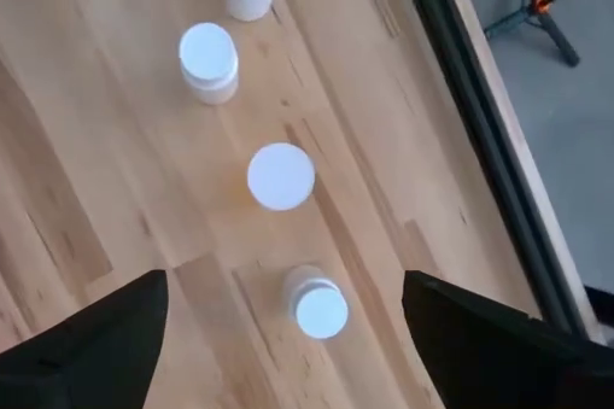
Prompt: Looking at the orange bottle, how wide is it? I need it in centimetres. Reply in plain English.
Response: A gripper closing on the orange bottle needs an opening of about 4.4 cm.

